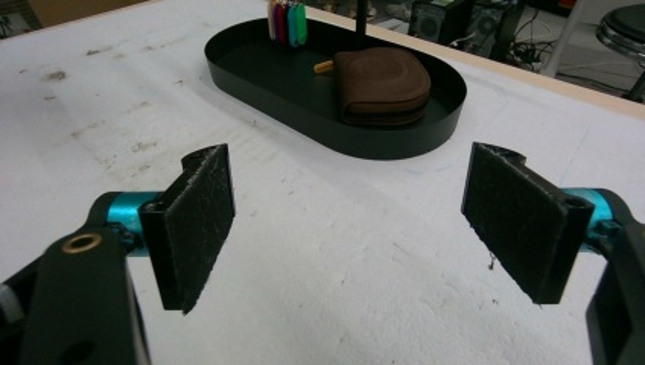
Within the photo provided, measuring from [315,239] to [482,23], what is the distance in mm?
1655

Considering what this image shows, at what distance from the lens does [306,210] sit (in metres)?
0.235

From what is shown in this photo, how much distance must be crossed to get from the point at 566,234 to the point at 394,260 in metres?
0.141

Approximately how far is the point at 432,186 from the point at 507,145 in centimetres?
8.8

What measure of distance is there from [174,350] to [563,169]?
0.297m

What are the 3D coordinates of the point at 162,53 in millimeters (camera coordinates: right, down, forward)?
(-209, -167, 429)

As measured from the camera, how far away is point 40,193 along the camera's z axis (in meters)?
0.254

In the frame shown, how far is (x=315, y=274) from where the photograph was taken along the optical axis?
7.87 inches

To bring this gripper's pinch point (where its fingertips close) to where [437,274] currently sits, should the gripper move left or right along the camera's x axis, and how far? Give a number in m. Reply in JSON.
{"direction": "right", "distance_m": 0.060}

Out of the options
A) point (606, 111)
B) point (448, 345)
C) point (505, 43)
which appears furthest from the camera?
point (505, 43)

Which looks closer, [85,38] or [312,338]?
[312,338]

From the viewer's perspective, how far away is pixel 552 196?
0.072m

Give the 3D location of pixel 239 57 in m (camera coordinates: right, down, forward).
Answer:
(-0.103, -0.156, 0.411)

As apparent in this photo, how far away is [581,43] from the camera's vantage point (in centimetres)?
188.6

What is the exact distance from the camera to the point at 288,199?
24.3cm

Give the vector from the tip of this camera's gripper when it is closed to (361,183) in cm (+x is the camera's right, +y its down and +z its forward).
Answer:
(2.1, -0.6, 14.0)

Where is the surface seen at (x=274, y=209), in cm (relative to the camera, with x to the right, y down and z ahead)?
(-3.4, 1.9, 23.7)

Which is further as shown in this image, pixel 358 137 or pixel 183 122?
pixel 183 122

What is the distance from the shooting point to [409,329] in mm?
176

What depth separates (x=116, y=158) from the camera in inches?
11.09

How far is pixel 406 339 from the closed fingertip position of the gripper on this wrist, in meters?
0.102

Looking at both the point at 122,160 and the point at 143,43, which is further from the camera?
the point at 143,43

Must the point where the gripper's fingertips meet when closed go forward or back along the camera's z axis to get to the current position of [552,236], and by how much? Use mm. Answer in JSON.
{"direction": "back", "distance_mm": 41}

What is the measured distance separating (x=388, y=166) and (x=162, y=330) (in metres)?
0.190

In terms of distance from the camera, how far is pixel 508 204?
0.087m

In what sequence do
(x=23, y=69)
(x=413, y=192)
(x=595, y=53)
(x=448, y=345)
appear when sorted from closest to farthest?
(x=448, y=345) < (x=413, y=192) < (x=23, y=69) < (x=595, y=53)

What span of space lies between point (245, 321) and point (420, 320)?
9.5 centimetres
